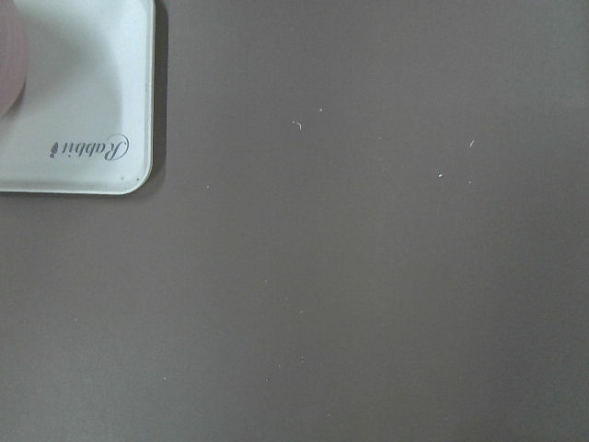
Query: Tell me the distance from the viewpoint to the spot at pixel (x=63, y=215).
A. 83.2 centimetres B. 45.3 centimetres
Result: B. 45.3 centimetres
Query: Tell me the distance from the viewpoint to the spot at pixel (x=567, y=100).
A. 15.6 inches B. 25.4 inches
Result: A. 15.6 inches
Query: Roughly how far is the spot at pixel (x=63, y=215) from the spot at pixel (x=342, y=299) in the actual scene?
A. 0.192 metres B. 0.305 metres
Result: B. 0.305 metres
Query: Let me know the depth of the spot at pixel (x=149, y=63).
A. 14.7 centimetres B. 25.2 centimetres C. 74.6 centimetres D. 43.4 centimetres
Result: D. 43.4 centimetres
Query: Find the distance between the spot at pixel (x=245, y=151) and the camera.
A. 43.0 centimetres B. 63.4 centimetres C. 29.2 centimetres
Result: A. 43.0 centimetres
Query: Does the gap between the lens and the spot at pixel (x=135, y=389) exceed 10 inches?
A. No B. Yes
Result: B. Yes
